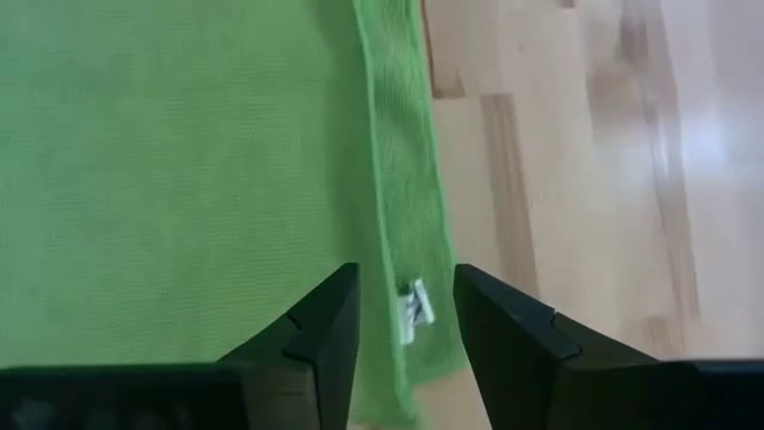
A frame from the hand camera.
What advance is still needed to bring the fingertips level with the small white tag near 416,307? No need to be exact. -> ~2 in
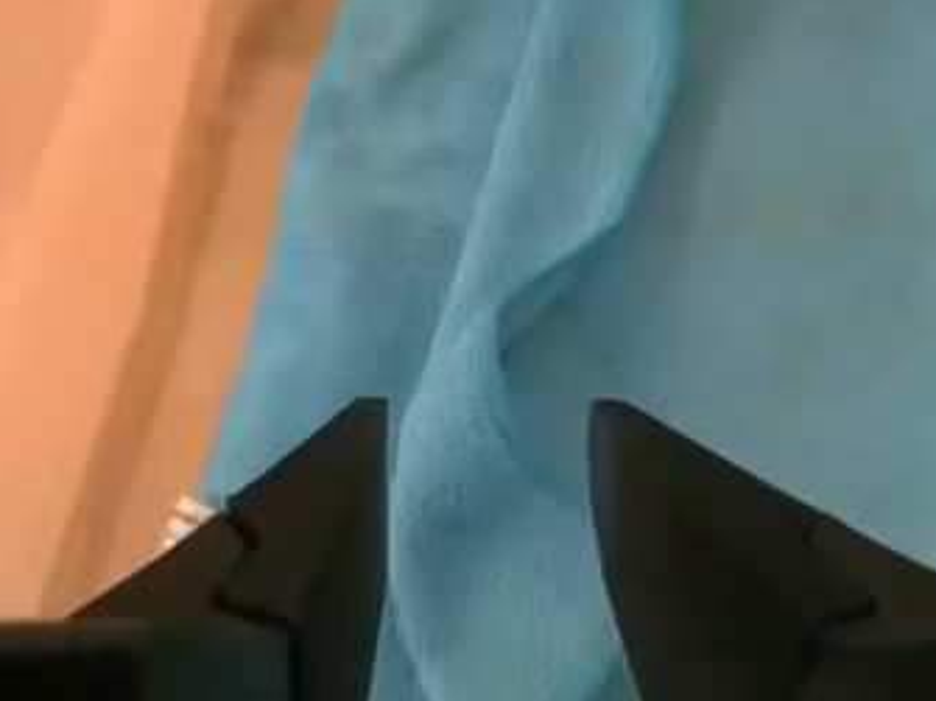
What advance is still needed to bring the fingertips level with the raised wrinkle near 546,188? No need to be exact. -> ~6 in
